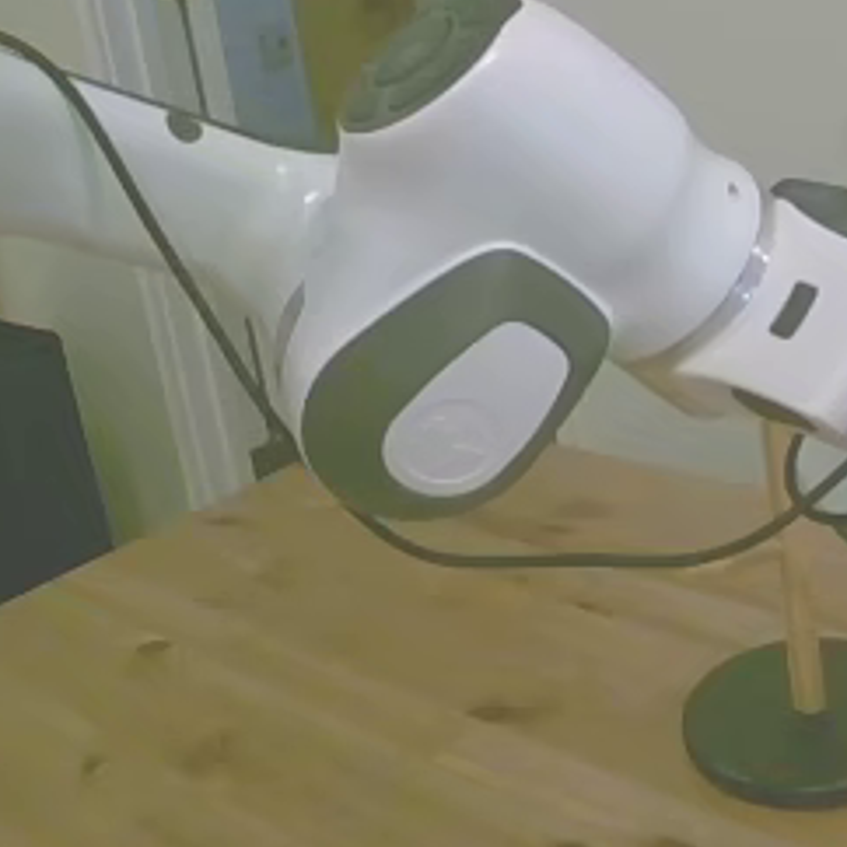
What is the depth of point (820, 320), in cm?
47.6
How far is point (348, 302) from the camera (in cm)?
45.3
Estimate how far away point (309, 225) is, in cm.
52.1
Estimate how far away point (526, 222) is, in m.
0.448
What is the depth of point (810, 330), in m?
0.476
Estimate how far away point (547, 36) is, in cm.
44.5
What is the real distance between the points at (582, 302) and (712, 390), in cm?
6.8
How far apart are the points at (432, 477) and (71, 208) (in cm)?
16.8
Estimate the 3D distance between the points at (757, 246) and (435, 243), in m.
0.117
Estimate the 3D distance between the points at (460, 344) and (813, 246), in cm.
13.5
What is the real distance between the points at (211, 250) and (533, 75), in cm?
17.3
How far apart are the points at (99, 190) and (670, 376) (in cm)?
21.8
